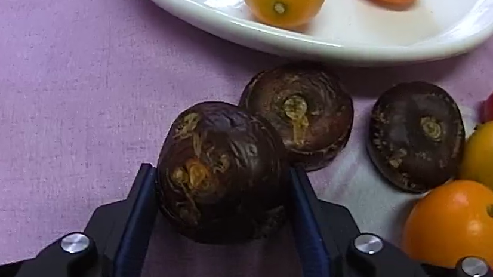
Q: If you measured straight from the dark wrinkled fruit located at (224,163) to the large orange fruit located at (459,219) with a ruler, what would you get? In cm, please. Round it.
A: Approximately 7 centimetres.
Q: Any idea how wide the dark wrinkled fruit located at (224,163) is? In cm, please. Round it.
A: Approximately 4 centimetres.
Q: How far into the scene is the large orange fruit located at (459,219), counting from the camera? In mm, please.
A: Approximately 83 millimetres.
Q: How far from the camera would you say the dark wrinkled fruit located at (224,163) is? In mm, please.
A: Approximately 101 millimetres.
